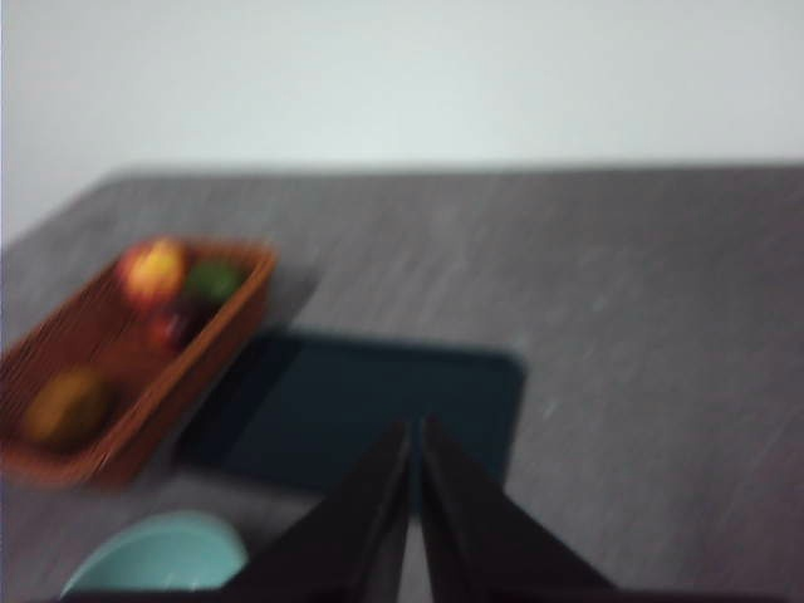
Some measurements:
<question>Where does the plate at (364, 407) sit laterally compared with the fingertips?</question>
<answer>Left 0.040 m</answer>
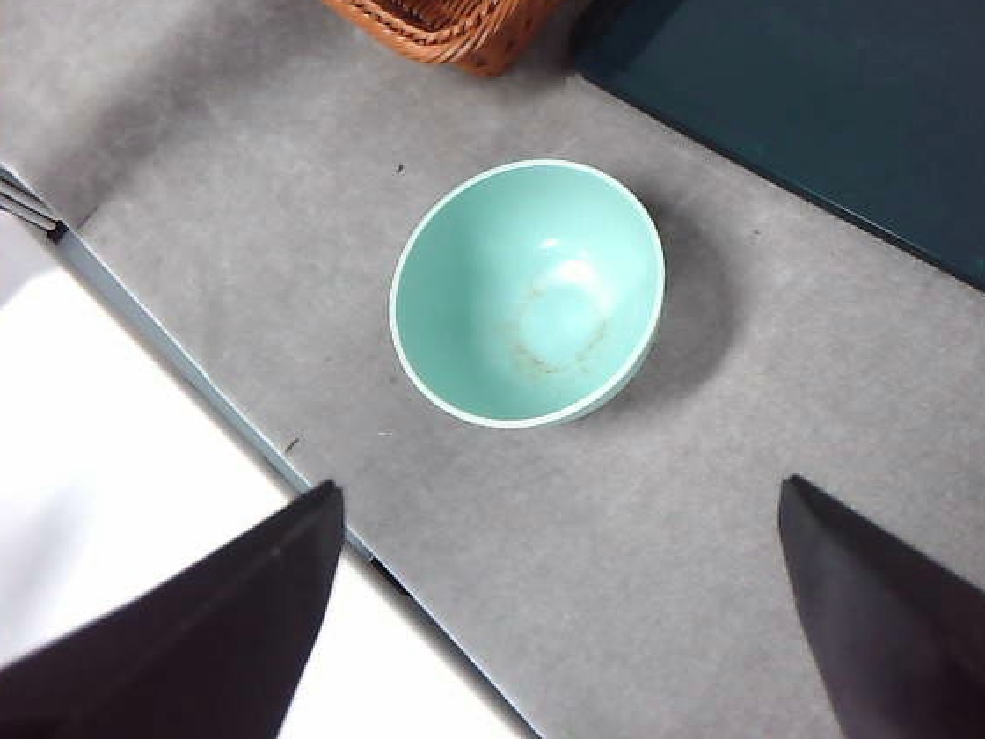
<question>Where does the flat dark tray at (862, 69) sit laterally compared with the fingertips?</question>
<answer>Right 0.143 m</answer>
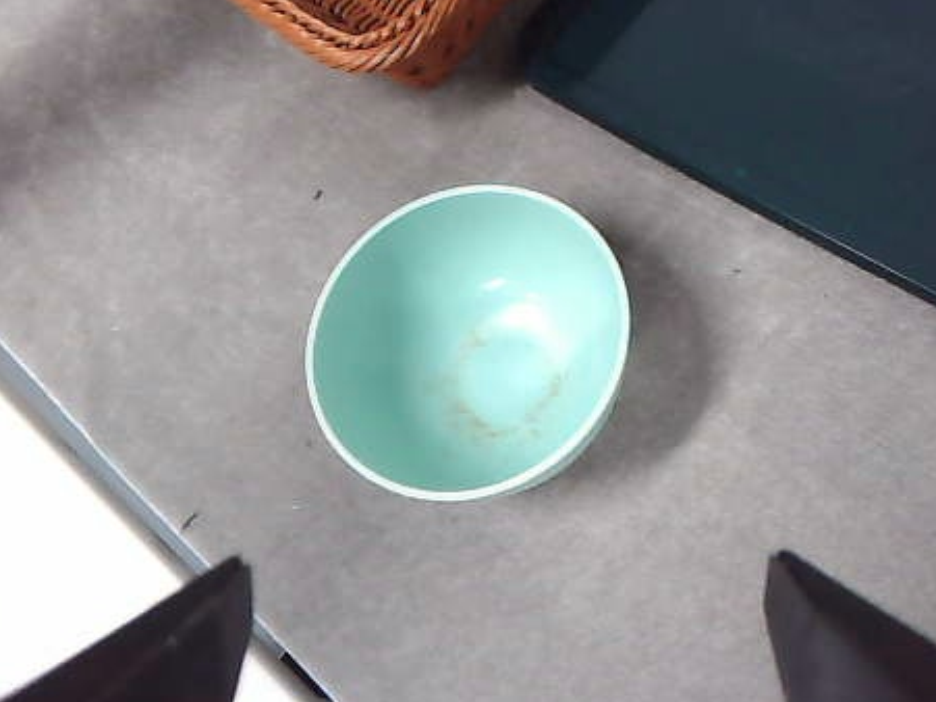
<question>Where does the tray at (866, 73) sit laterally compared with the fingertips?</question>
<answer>Right 0.145 m</answer>
